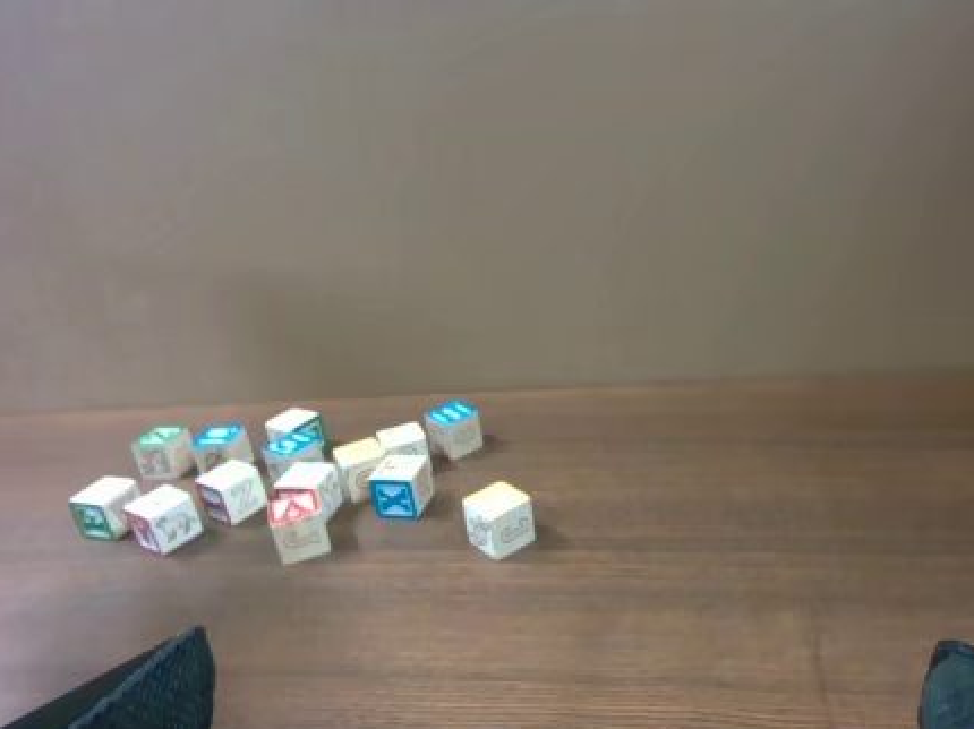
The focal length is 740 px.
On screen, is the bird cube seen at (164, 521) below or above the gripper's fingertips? Above
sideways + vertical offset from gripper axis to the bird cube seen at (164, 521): Left by 25.4 centimetres / down by 18.4 centimetres
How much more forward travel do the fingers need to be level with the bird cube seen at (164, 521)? 30.9 centimetres
